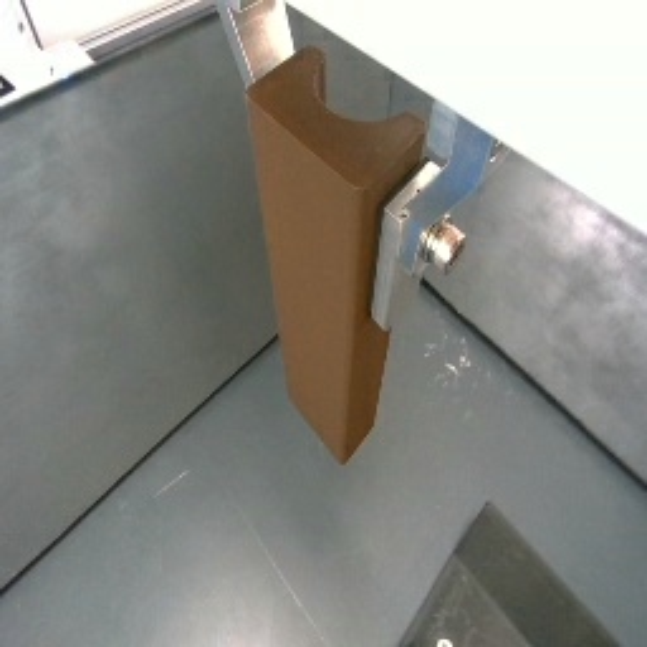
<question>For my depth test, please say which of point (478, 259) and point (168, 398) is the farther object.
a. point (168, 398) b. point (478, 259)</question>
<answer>b</answer>
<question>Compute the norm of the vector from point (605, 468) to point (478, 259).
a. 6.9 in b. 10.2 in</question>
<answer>a</answer>
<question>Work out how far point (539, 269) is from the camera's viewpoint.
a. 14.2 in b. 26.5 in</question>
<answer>a</answer>
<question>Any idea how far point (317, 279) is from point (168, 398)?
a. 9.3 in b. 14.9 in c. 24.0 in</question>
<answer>a</answer>
